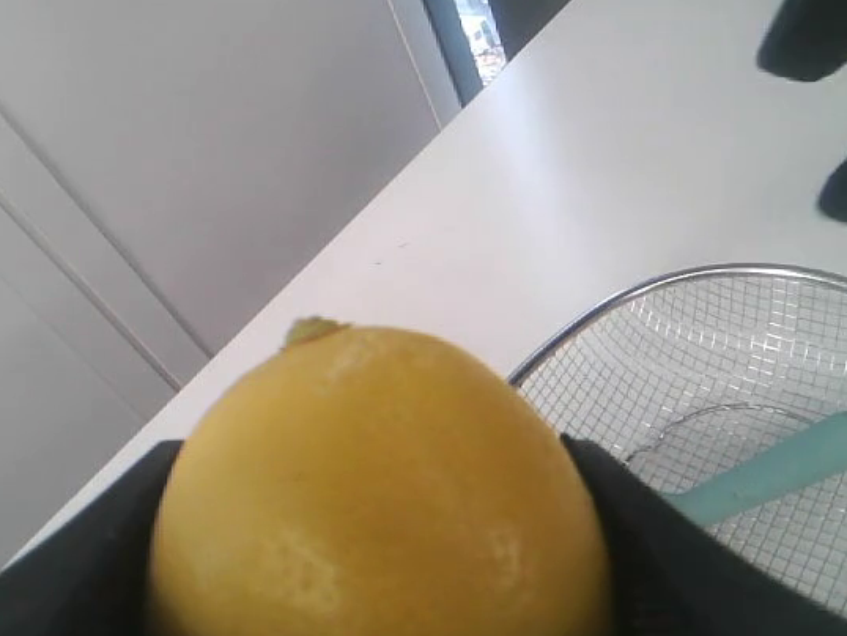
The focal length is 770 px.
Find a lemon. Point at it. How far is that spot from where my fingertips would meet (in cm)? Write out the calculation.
Where the fingertips would meet: pixel (376, 494), depth ≈ 12.0 cm
Lemon: pixel (377, 526), depth ≈ 7.9 cm
Ahead = object depth − fingertip depth = 7.9 − 12.0 = -4.1 cm
Right of the fingertips ≈ -0.1 cm
Down from the fingertips ≈ -0.8 cm
Total distance = √(ahead² + right² + down²) = √((-4.1)² + (-0.1)² + (-0.8)²) = 4.2 cm
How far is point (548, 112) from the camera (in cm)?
66.7
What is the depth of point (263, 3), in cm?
101.4
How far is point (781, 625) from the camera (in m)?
0.07
